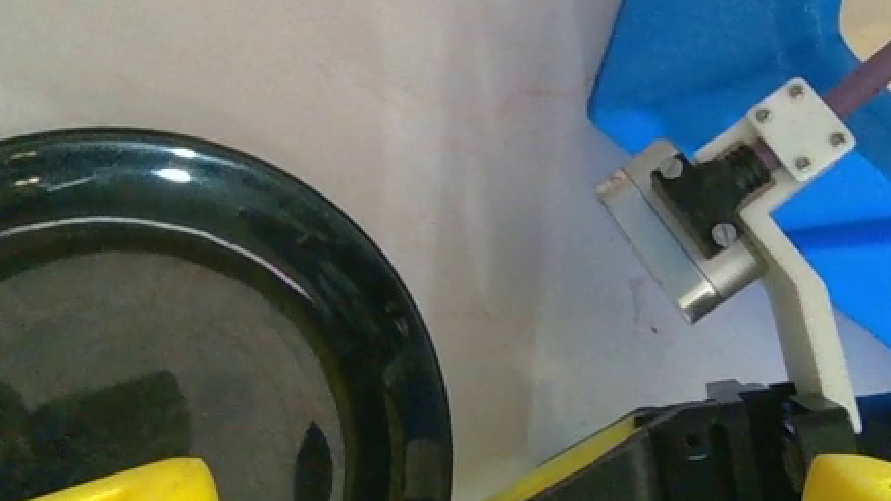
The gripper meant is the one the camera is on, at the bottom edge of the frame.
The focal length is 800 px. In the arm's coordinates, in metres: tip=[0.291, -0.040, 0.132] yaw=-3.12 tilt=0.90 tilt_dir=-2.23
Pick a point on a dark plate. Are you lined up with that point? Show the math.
Dark plate: at (80, 304)
Where the gripper would land, going straight down: (206, 439)
Error right in the image: about -0.028 m
Error up in the image: about 0.029 m
Image right, in the arm's axes = (cos(yaw), sin(yaw)) = (cos(-3.12), sin(-3.12)) = (-1.000, -0.022)
Image up, in the arm's axes = (-sin(yaw), cos(yaw)) = (0.022, -1.000)
Move = error right * image right + error up * image up = -0.028 * (-1.000, -0.022) + 0.029 * (0.022, -1.000) = (0.029, -0.028) m
Target = tip + move = (0.291, -0.040) + (0.029, -0.028) = (0.320, -0.068) m
Length of the move = sqrt(0.029^2 + (-0.028)^2) = 0.040 m
Lined up (within 0.02 m)? 0.040 >= 0.02, so no
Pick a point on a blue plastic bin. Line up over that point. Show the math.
Blue plastic bin: at (728, 13)
Where the gripper would land, going straight down: (206, 439)
Error right in the image: about 0.118 m
Error up in the image: about 0.111 m
Image right, in the arm's axes = (cos(yaw), sin(yaw)) = (cos(-3.12), sin(-3.12)) = (-1.000, -0.022)
Image up, in the arm's axes = (-sin(yaw), cos(yaw)) = (0.022, -1.000)
Move = error right * image right + error up * image up = 0.118 * (-1.000, -0.022) + 0.111 * (0.022, -1.000) = (-0.116, -0.114) m
Target = tip + move = (0.291, -0.040) + (-0.116, -0.114) = (0.175, -0.154) m
Length of the move = sqrt((-0.116)^2 + (-0.114)^2) = 0.163 m
Lined up to begin with (within 0.02 m)? 0.163 >= 0.02, so no
